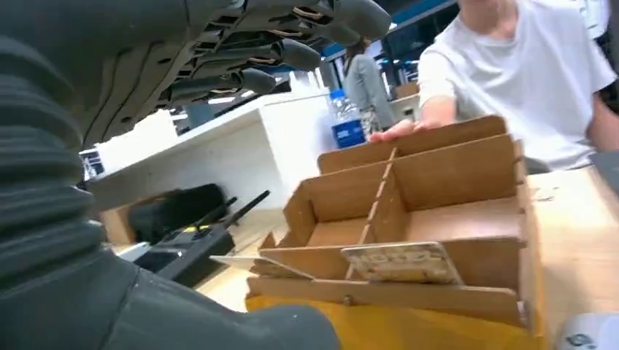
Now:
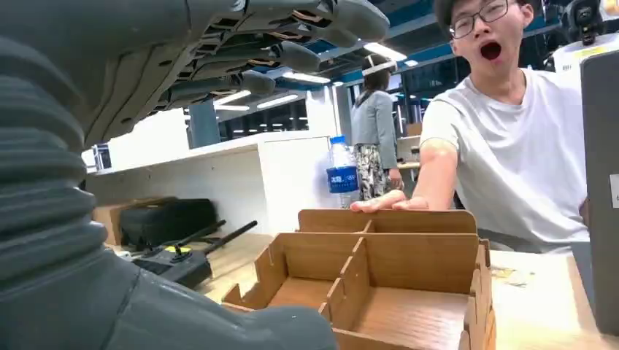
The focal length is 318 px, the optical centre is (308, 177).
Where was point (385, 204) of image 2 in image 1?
[403, 129]
